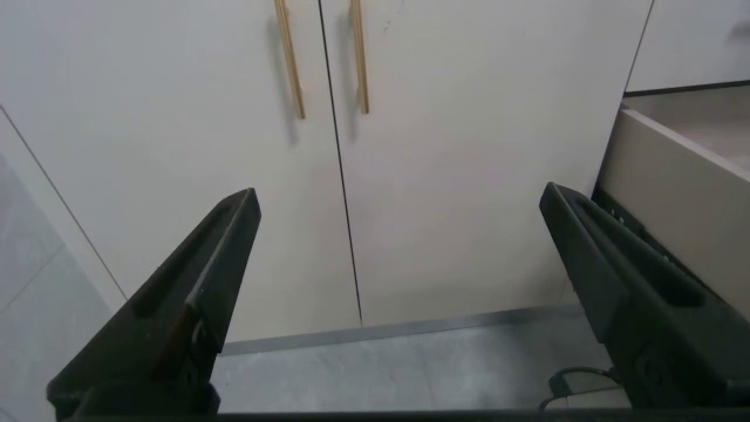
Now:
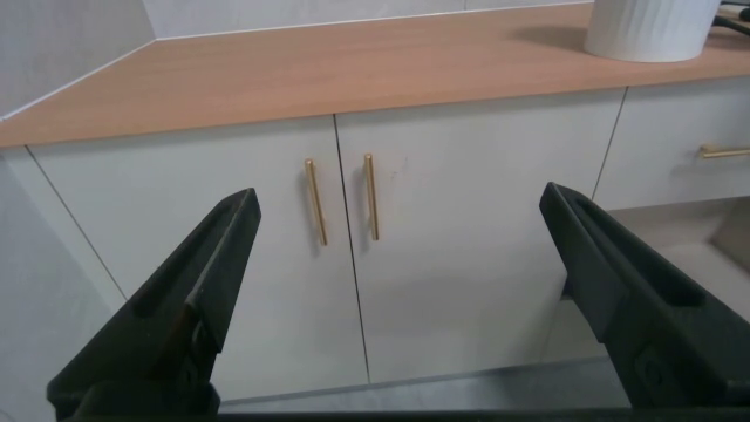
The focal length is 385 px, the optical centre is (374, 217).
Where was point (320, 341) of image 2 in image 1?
[303, 268]
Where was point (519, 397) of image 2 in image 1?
[534, 349]
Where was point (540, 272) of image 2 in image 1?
[562, 178]
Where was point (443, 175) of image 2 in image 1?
[447, 27]
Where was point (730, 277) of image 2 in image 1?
out of view
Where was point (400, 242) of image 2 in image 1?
[395, 126]
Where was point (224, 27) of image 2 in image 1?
out of view
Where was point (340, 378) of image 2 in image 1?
[328, 319]
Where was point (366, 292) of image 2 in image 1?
[355, 199]
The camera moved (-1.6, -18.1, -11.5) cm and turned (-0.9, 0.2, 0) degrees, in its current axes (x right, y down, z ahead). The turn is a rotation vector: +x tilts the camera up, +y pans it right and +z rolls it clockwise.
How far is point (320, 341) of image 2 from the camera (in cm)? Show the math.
In image 1: (303, 268)
Lens distortion: small
With the camera's turn undone = (303, 268) rotated by (0.9, -0.2, 0) degrees = (302, 262)
Parallax in y = 262 - 341 = -79 px
Pixels from centre = 262 - 217 = 45 px
Depth = (focal length * move down - pixels from centre * move ahead) / parallax = (385 * (-18.1) - 45 * (-11.5)) / (-79) = (-6968.5 - (-517.5)) / (-79) = -6451 / (-79) = 81.7 cm
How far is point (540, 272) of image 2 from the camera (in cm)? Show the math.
In image 1: (562, 178)
Lens distortion: small
With the camera's turn undone = (562, 178) rotated by (0.9, -0.2, 0) degrees = (561, 172)
Parallax in y = 172 - 272 = -100 px
Pixels from centre = 172 - 217 = -45 px
Depth = (focal length * move down - pixels from centre * move ahead) / parallax = (385 * (-18.1) - (-45) * (-11.5)) / (-100) = (-6968.5 - 517.5) / (-100) = -7486 / (-100) = 74.9 cm
